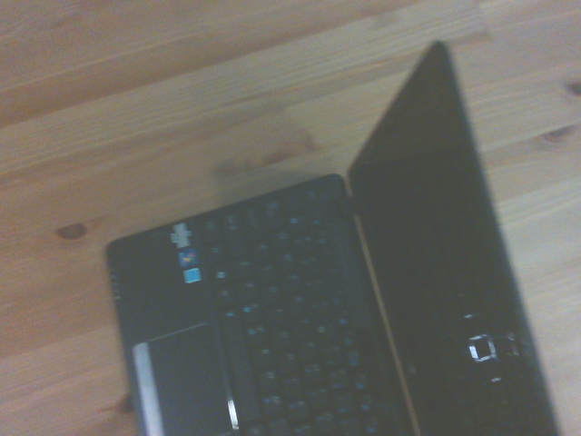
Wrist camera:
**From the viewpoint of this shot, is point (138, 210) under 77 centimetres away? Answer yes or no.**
Yes.

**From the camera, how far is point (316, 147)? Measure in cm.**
47.3 centimetres.

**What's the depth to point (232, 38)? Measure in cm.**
49.3 centimetres.

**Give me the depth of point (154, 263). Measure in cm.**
43.1 centimetres.

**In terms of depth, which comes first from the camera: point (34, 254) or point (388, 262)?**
Point (388, 262).

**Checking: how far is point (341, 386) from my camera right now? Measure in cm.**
40.6 centimetres.

